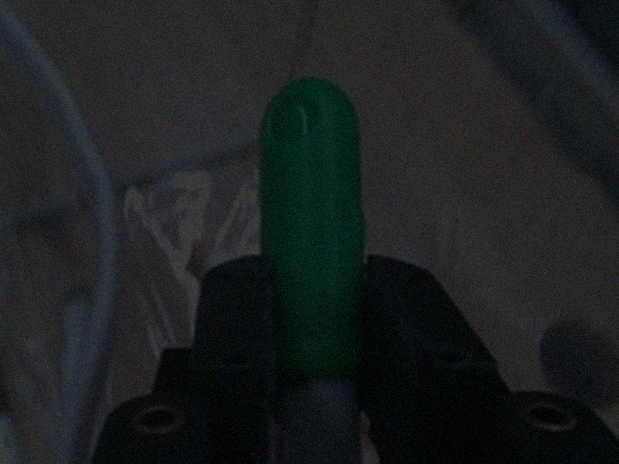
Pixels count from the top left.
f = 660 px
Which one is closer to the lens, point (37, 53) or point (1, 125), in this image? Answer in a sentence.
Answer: Of point (37, 53) and point (1, 125), the one in front from the camera's view is point (37, 53).
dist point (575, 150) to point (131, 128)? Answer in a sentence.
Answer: The vector from point (575, 150) to point (131, 128) has a length of 26.4 centimetres.
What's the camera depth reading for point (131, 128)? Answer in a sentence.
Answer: Relative to the camera, point (131, 128) sits at a depth of 33.9 centimetres.
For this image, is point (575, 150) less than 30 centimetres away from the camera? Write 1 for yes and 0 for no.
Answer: 0
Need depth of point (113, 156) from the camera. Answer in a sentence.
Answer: The camera sees point (113, 156) at a depth of 32.9 centimetres.
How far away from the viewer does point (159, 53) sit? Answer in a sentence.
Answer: The range from the camera to point (159, 53) is 36.6 centimetres.
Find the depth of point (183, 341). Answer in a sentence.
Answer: From the viewpoint of this photo, point (183, 341) is 29.5 centimetres away.
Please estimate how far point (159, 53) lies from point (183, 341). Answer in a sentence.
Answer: The real-world distance between point (159, 53) and point (183, 341) is approximately 16.8 centimetres.
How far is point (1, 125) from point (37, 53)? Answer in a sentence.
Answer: The distance separating point (1, 125) and point (37, 53) is roughly 23.5 centimetres.
